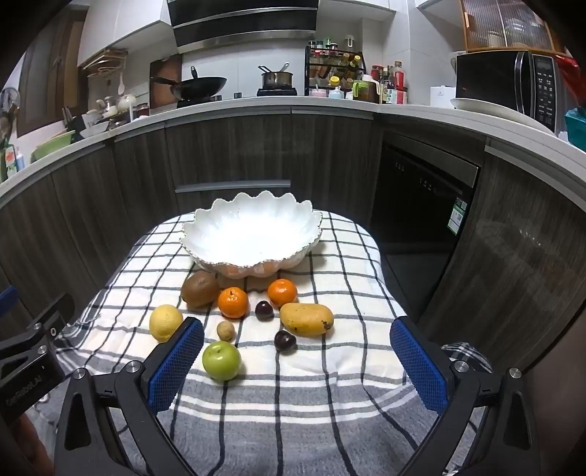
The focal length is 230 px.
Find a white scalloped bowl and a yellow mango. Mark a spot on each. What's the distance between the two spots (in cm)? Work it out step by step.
White scalloped bowl: pixel (261, 235), depth ≈ 50.8 cm
Yellow mango: pixel (302, 319), depth ≈ 29.0 cm
Difference in the image plane ≈ 15.4 cm
Depth difference = 50.8 − 29.0 = 21.8 cm
Distance = √(difference in the image plane² + depth difference²) = √(15.4² + 21.8²) = 26.7 cm
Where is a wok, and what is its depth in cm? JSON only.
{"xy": [206, 86], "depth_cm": 87.0}
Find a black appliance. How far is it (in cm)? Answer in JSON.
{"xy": [424, 192], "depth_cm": 58.1}
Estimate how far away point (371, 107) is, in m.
0.77
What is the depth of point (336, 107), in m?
0.80
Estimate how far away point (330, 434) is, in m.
0.19
